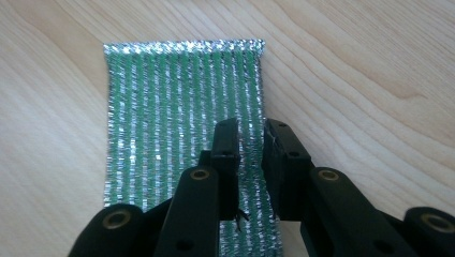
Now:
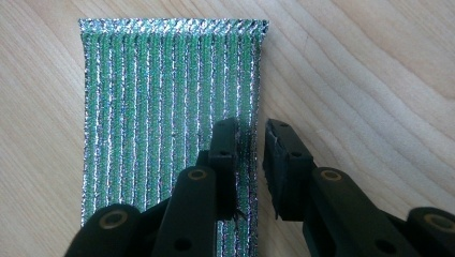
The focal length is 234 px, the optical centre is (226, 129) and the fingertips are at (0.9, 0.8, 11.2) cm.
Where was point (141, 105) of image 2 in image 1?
[161, 110]
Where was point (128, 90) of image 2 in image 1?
[149, 98]
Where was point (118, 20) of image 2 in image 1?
[138, 44]
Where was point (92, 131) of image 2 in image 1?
[116, 136]
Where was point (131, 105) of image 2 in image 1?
[152, 111]
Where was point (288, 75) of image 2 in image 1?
[282, 85]
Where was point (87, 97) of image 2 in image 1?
[111, 107]
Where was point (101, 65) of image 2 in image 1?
[125, 79]
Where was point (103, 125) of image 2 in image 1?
[127, 131]
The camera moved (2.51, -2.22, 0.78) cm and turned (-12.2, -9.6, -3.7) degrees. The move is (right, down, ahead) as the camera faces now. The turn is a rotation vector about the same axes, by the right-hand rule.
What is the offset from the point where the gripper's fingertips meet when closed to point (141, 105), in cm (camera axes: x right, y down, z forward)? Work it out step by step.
Same point in image 1: (161, 110)
Lens distortion: small
With the camera's turn undone = (161, 110) rotated by (12.2, 9.6, 3.7) degrees = (203, 57)
Shift in x = 203 - 141 = 62 px
Pixels from centre = 203 - 226 = -23 px
Depth = (focal length * move right - pixels from centre * move ahead) / shift = (234 * 2.51 - (-23) * 0.78) / 62 = (587.34 - (-17.94)) / 62 = 605.28 / 62 = 9.8 cm
Right of the camera = (x - centre x) * depth / focal length = (141 - 226) * 9.8 / 234 = -3.6 cm
Down from the camera = (y - centre y) * depth / focal length = (105 - 129) * 9.8 / 234 = -1.0 cm
From the fingertips = (right, down, depth) - fingertips = (-3.6, -1.0, 9.8) - (0.9, 0.8, 11.2) = (-4.5, -1.8, -1.4) cm
Is that point where the fingertips would close? no
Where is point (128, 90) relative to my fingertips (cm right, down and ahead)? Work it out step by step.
Same point in image 1: (149, 98)
Lens distortion: small
With the camera's turn undone = (149, 98) rotated by (12.2, 9.6, 3.7) degrees = (192, 43)
Shift in x = 192 - 128 = 64 px
Pixels from centre = 192 - 226 = -34 px
Depth = (focal length * move right - pixels from centre * move ahead) / shift = (234 * 2.51 - (-34) * 0.78) / 64 = (587.34 - (-26.52)) / 64 = 613.86 / 64 = 9.6 cm
Right of the camera = (x - centre x) * depth / focal length = (128 - 226) * 9.6 / 234 = -4.0 cm
Down from the camera = (y - centre y) * depth / focal length = (90 - 129) * 9.6 / 234 = -1.6 cm
From the fingertips = (right, down, depth) - fingertips = (-4.0, -1.6, 9.6) - (0.9, 0.8, 11.2) = (-4.9, -2.4, -1.6) cm
Is that point where the fingertips would close? no
